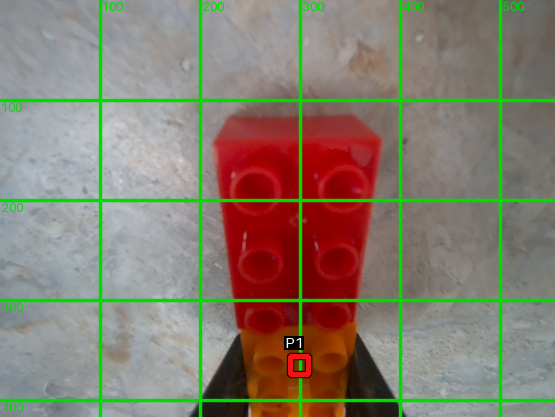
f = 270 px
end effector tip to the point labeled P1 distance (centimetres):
2
